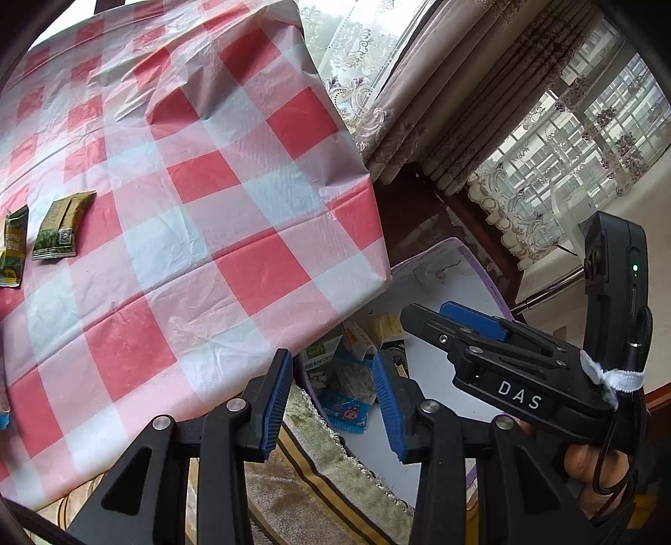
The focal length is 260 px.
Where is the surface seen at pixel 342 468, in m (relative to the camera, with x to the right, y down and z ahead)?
(0.006, 0.104, 0.126)

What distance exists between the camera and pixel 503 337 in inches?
6.24

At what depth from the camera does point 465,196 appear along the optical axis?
1.508 meters

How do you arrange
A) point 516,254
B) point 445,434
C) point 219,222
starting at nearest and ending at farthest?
point 445,434 → point 219,222 → point 516,254

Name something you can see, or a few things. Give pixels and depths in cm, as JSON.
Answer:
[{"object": "tabletop", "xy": [235, 235], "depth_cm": 18.6}]

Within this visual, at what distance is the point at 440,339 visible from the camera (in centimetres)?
13.5

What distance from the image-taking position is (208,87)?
0.189 m

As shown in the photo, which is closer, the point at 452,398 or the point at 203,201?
the point at 203,201

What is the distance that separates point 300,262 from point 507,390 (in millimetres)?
163

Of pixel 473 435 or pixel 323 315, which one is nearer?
pixel 473 435

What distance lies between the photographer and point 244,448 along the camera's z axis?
0.206 feet

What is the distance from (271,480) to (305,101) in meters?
0.287

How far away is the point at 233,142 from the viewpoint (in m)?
0.217

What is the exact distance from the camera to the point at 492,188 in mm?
1324

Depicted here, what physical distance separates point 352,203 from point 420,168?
59.80 inches

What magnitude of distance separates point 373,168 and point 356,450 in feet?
3.603

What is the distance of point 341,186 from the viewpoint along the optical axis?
9.11 inches

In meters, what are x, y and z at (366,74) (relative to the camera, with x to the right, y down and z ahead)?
(0.148, -0.906, 0.804)
